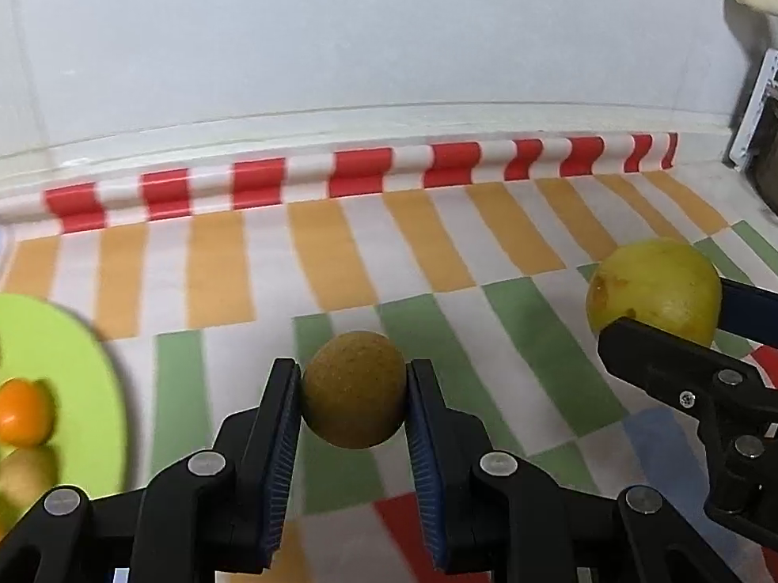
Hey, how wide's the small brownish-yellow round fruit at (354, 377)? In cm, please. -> About 2.3 centimeters, judging by the image.
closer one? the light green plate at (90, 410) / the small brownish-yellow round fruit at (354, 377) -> It looks like the small brownish-yellow round fruit is nearer.
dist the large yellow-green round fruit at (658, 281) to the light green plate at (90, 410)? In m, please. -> Best guess: 0.238 meters.
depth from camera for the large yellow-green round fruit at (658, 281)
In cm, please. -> Roughly 13.2 centimeters from the viewpoint.
